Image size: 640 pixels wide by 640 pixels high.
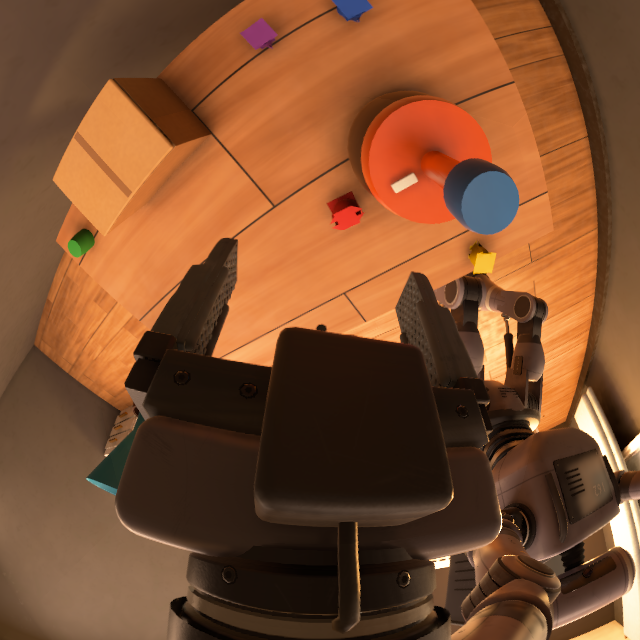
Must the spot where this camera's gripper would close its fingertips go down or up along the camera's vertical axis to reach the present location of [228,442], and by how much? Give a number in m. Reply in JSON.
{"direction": "down", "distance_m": 0.052}

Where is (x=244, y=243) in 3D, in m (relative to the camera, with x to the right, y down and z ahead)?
(-0.088, -0.089, 0.317)

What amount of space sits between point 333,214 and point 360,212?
2.7 cm

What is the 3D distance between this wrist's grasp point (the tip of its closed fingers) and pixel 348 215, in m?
0.13

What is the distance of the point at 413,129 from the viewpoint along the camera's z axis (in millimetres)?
162

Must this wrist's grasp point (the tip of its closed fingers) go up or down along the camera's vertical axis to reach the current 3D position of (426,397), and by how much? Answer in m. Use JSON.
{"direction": "down", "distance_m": 0.039}

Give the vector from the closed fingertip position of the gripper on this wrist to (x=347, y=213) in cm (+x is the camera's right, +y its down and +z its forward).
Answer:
(2.5, -7.7, 10.5)

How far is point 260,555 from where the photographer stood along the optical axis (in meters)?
0.04

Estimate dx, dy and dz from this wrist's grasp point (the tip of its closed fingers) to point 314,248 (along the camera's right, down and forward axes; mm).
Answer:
(-8, -57, 165)

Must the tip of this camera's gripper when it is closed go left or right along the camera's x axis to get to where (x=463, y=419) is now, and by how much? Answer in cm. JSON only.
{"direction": "right", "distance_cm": 4.0}

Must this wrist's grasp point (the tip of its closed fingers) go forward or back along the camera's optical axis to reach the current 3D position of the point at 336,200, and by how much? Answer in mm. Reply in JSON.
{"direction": "forward", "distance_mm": 124}

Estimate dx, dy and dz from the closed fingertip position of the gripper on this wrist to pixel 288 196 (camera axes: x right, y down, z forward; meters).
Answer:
(-0.034, -0.104, 0.123)

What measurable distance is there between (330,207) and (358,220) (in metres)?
0.04

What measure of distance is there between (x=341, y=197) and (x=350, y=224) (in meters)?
0.04

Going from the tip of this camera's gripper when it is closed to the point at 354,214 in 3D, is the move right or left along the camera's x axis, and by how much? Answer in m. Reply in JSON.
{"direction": "right", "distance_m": 0.032}

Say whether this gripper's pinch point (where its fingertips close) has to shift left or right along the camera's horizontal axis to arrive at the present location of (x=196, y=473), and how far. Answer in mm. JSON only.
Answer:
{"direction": "left", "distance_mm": 27}

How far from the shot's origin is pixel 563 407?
224.5 cm

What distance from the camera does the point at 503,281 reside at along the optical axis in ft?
4.08

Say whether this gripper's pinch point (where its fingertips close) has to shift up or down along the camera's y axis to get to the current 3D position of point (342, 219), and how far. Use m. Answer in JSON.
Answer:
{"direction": "up", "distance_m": 0.073}

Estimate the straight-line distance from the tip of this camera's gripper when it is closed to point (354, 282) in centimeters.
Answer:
20.1
